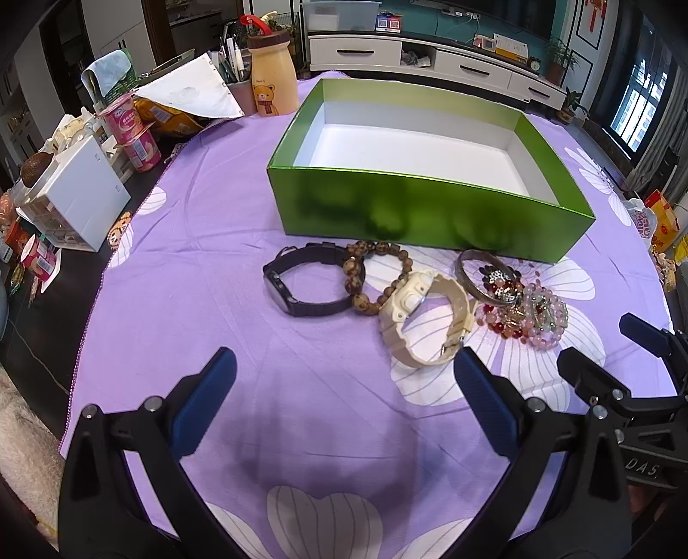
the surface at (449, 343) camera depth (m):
0.170
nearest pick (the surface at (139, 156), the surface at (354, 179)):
surface at (354, 179)
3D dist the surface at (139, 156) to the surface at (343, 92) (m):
0.311
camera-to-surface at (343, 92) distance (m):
0.280
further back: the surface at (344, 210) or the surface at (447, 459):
surface at (344, 210)
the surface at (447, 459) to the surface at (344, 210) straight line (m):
0.193
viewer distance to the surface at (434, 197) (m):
0.169
